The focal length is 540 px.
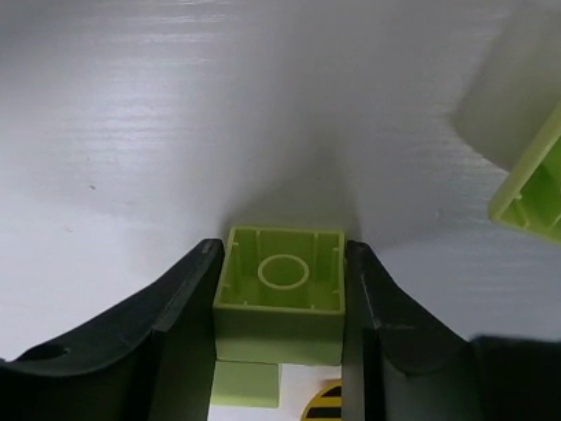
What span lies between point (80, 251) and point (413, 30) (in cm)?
11.5

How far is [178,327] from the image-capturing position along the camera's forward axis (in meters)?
0.09

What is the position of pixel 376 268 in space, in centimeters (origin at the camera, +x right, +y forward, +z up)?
(2.1, 11.8, -1.3)

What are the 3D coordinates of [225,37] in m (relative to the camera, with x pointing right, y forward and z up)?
(-0.012, 0.121, 0.039)

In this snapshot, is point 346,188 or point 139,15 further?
point 346,188

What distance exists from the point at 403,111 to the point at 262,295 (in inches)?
2.21

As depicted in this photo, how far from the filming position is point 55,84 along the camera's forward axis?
13.3 centimetres

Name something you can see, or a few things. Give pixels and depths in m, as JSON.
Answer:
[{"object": "small lime brick", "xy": [280, 288], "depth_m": 0.132}]

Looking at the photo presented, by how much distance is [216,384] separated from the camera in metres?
0.14

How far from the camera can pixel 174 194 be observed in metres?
0.15

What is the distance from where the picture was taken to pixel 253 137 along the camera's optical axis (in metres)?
0.14

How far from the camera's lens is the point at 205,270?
11.9 centimetres

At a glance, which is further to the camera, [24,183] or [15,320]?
[15,320]

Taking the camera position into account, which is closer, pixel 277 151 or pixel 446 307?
pixel 277 151

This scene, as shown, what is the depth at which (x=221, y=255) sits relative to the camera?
0.14 m

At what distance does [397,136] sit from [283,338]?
0.182ft

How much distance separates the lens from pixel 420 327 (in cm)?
8.7

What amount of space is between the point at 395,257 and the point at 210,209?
2.10 inches
